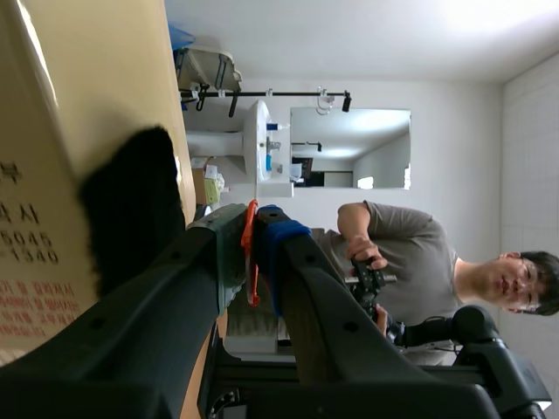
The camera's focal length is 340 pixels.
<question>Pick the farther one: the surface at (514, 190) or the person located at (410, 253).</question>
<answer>The surface at (514, 190).</answer>
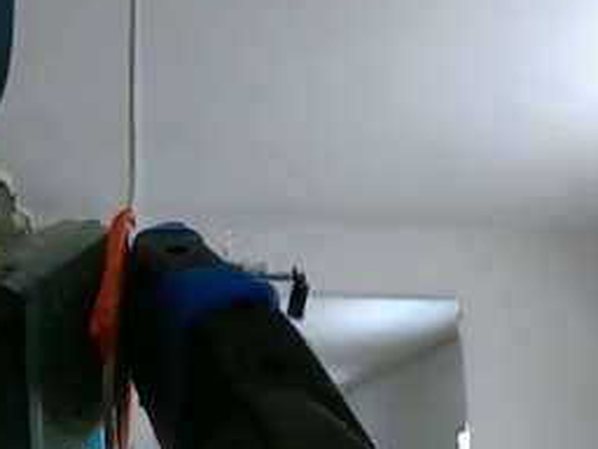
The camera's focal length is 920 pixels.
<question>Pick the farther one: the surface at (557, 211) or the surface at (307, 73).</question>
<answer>The surface at (557, 211).</answer>
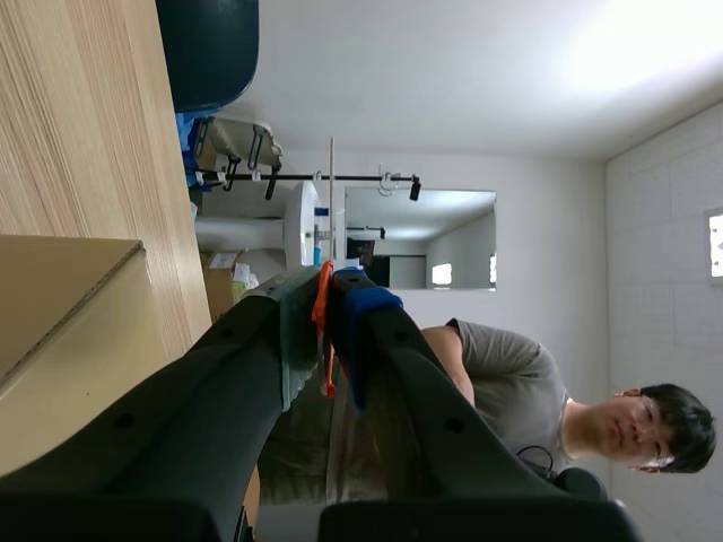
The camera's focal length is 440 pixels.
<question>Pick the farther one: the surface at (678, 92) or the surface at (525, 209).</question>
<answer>The surface at (525, 209).</answer>
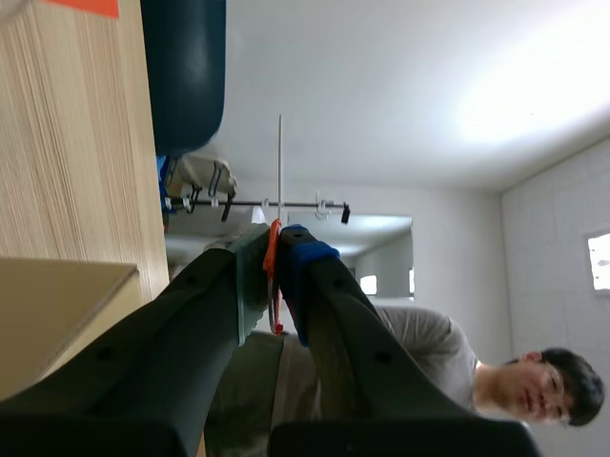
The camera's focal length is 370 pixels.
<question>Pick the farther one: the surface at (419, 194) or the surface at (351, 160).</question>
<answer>The surface at (419, 194).</answer>
